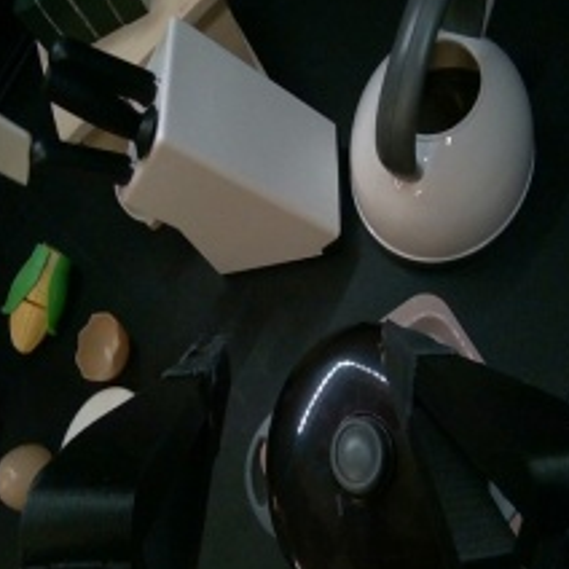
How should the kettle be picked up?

It should be grasped firmly by its grey handle and kept upright while it is lifted.

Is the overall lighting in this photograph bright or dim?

Dim

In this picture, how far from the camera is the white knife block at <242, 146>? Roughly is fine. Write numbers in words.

twenty-six centimetres

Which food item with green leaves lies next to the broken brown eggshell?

Corn

